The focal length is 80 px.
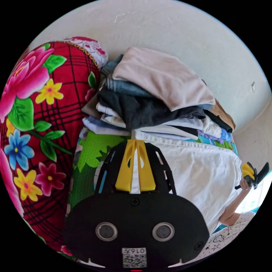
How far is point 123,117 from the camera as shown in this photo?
0.211 meters

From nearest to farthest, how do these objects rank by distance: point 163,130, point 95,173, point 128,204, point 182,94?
1. point 128,204
2. point 182,94
3. point 95,173
4. point 163,130

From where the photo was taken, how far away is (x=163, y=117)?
22.8cm

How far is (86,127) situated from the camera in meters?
0.290

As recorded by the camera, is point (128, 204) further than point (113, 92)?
No

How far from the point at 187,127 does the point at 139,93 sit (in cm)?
23.6

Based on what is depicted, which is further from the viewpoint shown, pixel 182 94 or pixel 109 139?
pixel 109 139

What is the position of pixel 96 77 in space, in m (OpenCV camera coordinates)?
(-0.188, -0.280, 0.272)

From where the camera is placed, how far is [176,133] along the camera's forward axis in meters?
0.290

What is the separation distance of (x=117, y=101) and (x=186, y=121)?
0.259 metres

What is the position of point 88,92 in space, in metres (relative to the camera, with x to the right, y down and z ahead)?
(-0.187, -0.180, 0.246)

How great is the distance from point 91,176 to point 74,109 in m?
0.221

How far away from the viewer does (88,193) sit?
0.191 meters

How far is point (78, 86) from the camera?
0.645 feet

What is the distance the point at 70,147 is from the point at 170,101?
305 mm

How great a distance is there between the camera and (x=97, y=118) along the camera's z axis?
0.248 metres

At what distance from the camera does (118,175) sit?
2.76 inches
